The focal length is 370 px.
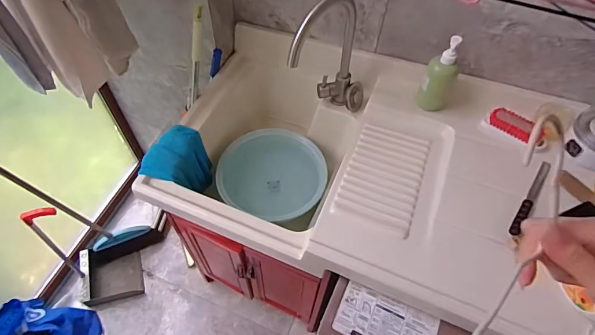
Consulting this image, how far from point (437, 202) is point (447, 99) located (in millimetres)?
288

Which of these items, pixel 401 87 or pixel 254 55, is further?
pixel 254 55

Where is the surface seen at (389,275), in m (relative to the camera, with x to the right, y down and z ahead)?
(0.178, 0.214, 0.752)

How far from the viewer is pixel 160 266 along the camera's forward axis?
65.64 inches

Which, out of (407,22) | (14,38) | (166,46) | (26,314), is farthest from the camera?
(26,314)

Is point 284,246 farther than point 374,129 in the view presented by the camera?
No

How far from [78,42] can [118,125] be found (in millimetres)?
936

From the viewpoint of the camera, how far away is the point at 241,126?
1.276 meters

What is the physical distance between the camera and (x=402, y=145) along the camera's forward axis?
0.961 metres

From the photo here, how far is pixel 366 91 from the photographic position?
3.663ft

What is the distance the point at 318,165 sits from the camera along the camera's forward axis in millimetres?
1107

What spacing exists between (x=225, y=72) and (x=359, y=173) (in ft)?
1.874

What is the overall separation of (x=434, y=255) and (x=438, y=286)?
6.7 centimetres

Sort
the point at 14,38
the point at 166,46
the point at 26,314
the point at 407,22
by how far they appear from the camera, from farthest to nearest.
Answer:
1. the point at 26,314
2. the point at 166,46
3. the point at 407,22
4. the point at 14,38

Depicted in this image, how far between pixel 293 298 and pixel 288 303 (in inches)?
1.23

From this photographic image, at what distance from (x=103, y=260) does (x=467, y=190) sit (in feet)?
4.931

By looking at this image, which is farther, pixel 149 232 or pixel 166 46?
pixel 149 232

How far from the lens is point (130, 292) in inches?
63.01

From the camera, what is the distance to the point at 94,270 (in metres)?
1.568

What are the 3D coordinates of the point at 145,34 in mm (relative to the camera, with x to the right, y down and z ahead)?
(-495, -431, 1152)

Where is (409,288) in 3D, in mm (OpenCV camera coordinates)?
(211, 232, 733)

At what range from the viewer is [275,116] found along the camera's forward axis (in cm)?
130.6

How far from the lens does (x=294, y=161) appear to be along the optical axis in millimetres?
1134
